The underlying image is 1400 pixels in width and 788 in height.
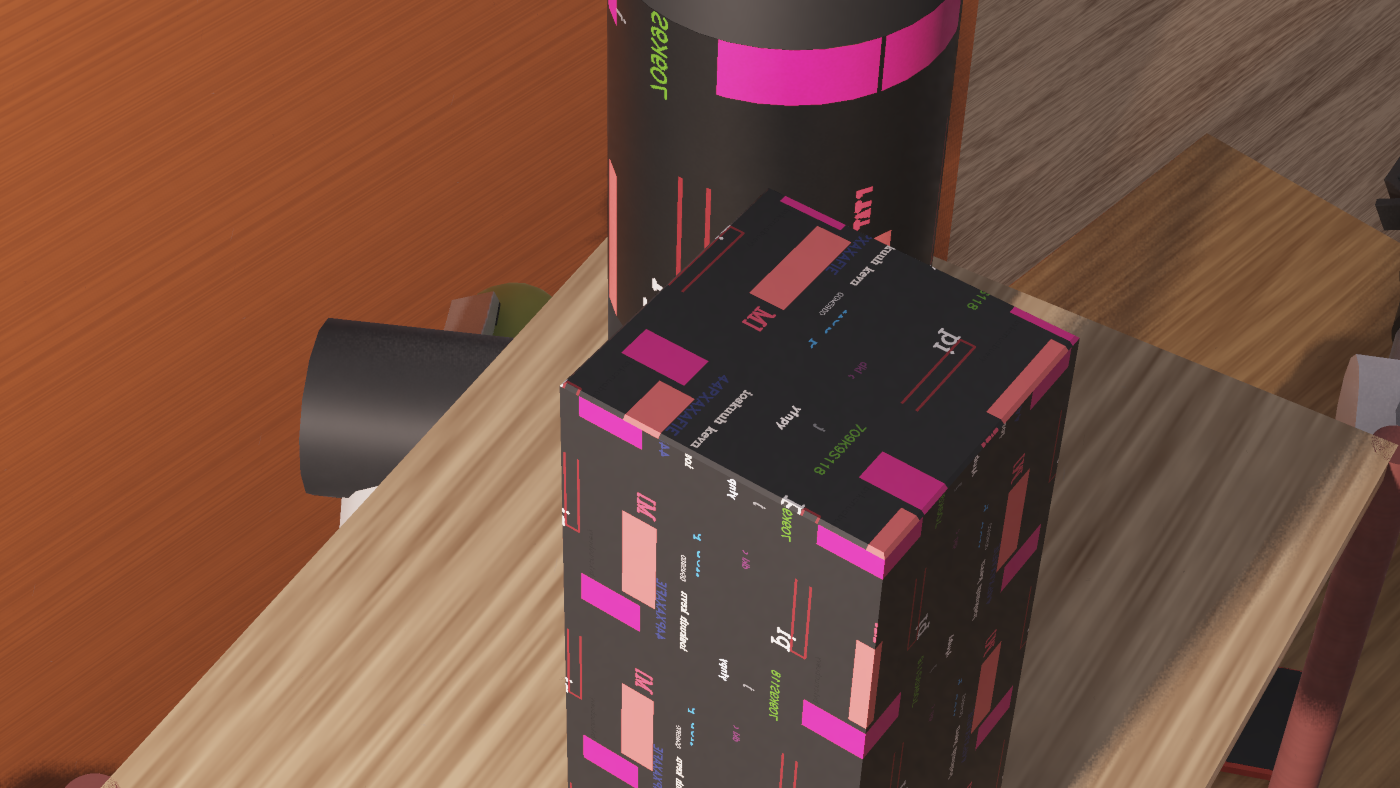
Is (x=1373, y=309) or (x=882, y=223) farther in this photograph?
(x=1373, y=309)

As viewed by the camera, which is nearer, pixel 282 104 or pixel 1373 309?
pixel 282 104

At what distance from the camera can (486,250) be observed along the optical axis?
1.612 m

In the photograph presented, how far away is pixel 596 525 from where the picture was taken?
53.2 cm

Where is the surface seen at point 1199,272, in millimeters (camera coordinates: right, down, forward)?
(316, -77, 1701)

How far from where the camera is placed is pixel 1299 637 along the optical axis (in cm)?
149.6

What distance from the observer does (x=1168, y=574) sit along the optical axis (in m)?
0.720

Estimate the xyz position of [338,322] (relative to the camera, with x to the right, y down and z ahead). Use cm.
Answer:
(-15.7, -3.1, 116.5)

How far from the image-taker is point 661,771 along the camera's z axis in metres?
0.574

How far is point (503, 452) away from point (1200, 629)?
19.5cm

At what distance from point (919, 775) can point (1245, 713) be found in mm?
155

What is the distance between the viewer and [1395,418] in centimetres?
144.9

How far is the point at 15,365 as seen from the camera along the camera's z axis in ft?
4.445

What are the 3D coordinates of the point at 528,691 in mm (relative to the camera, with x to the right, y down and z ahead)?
(-44, 76, 688)

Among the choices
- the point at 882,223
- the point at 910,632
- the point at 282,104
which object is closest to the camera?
the point at 910,632

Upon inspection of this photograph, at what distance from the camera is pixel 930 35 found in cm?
64.2

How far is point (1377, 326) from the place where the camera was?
1.670 m

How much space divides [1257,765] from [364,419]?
0.555 metres

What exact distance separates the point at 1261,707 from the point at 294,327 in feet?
1.877

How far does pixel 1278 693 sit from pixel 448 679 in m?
0.860

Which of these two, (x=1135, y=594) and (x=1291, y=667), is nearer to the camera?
(x=1135, y=594)

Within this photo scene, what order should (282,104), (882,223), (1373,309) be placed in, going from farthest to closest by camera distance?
1. (1373,309)
2. (282,104)
3. (882,223)

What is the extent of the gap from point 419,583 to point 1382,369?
879 mm
